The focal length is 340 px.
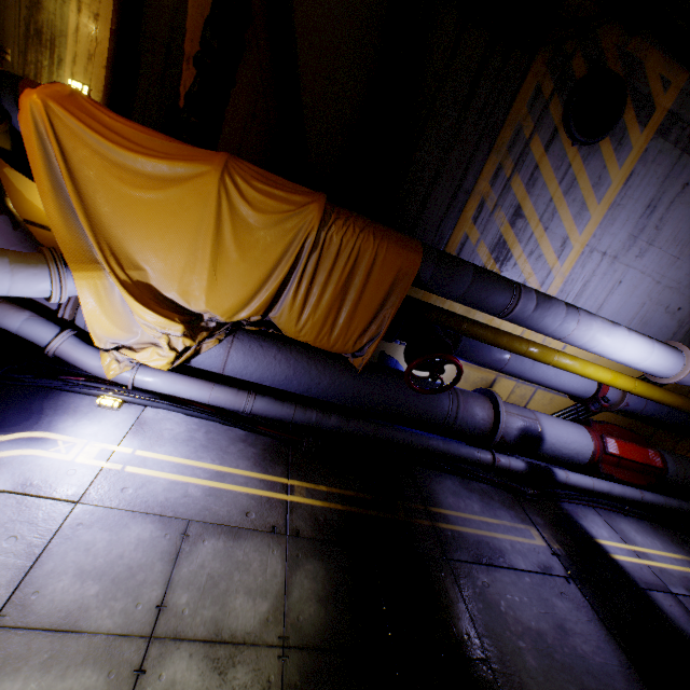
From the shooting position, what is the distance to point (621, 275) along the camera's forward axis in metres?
5.56

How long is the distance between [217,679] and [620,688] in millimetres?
3022

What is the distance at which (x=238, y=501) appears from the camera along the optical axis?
288cm

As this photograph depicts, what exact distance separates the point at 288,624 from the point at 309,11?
18.6ft

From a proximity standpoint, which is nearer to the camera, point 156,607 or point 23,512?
point 156,607

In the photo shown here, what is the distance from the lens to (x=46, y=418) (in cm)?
291

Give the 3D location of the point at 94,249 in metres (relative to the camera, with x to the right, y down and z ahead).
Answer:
(-2.23, -0.85, 3.07)

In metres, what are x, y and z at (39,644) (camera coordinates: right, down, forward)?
(-1.52, 1.49, 1.72)

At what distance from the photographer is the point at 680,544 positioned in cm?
493

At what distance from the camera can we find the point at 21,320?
10.2 feet

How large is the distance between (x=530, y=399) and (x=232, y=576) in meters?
5.83

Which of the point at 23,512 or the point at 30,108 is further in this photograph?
the point at 30,108

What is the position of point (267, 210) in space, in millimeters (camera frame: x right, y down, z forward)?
(-756, -1316, 3383)

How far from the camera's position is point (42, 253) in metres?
2.86

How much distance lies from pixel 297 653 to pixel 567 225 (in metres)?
5.94

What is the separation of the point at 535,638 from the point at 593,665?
1.60 feet

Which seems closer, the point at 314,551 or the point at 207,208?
the point at 314,551

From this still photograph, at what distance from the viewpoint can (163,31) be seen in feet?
12.2

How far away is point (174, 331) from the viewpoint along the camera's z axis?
3467mm

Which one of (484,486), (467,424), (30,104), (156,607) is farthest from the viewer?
(467,424)

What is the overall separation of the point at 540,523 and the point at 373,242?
3868 mm

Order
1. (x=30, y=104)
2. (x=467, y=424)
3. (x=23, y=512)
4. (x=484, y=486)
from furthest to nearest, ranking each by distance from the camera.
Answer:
(x=467, y=424), (x=484, y=486), (x=30, y=104), (x=23, y=512)

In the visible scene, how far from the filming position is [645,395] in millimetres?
5207
